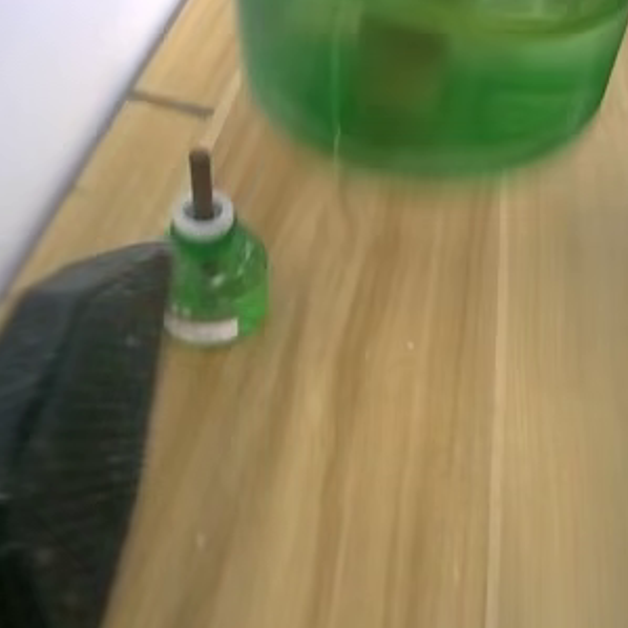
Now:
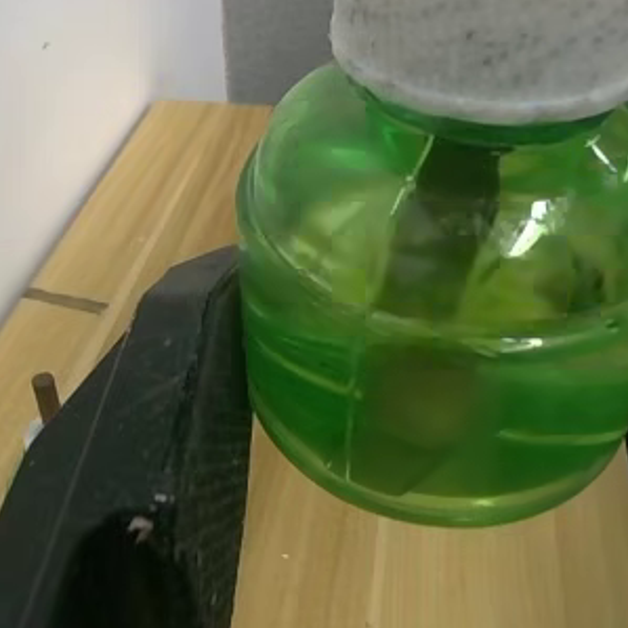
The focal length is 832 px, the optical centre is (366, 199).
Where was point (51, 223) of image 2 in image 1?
[151, 29]
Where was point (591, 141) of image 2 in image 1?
on the gripper
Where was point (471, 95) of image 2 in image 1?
moved
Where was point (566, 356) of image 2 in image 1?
moved
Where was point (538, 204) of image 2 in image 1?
moved
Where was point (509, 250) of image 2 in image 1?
moved
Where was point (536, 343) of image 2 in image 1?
moved
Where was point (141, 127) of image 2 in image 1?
out of view
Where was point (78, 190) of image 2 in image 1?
out of view
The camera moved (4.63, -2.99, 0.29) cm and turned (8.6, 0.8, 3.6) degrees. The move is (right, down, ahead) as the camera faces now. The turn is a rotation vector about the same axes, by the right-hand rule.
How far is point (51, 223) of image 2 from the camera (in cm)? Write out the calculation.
Same point in image 1: (151, 29)
Lens distortion: small
Without the rotation = (151, 29) rotated by (-8.6, -0.8, -3.6) degrees = (136, 170)
Shift in x = 136 − 51 = 85 px
Pixels from centre = 136 − 366 = -230 px
Depth = (focal length × move right − pixels from centre × move ahead) ÷ shift = (832 × 4.63 − (-230) × 0.29) ÷ 85 = (3852.16 − (-66.7)) ÷ 85 = 3918.86 ÷ 85 = 46.1 cm
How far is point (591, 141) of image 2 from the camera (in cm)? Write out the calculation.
Same point in image 1: it moves with the camera, so can't triangulate
Depth by eye ≈ 6.4 cm
